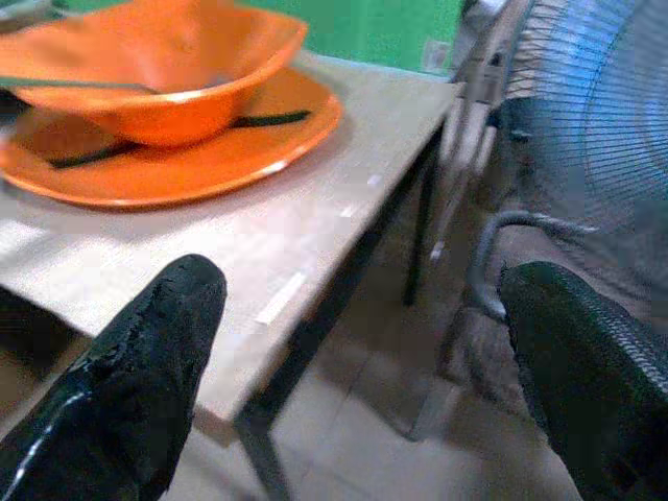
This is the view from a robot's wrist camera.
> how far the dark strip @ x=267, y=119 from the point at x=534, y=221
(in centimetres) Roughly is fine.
Roughly 46 centimetres in a straight line.
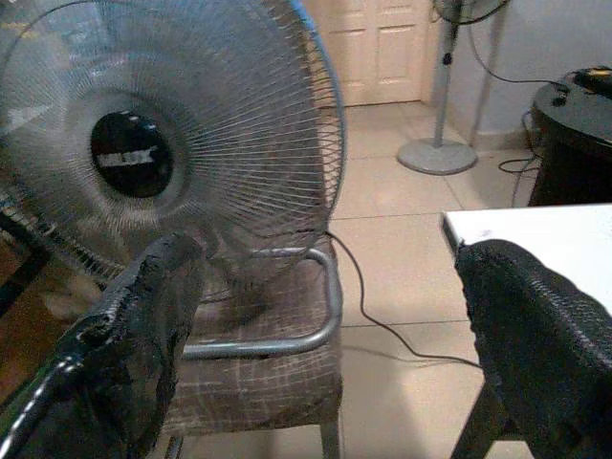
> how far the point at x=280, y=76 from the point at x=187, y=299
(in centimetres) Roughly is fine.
Roughly 27 centimetres in a straight line.
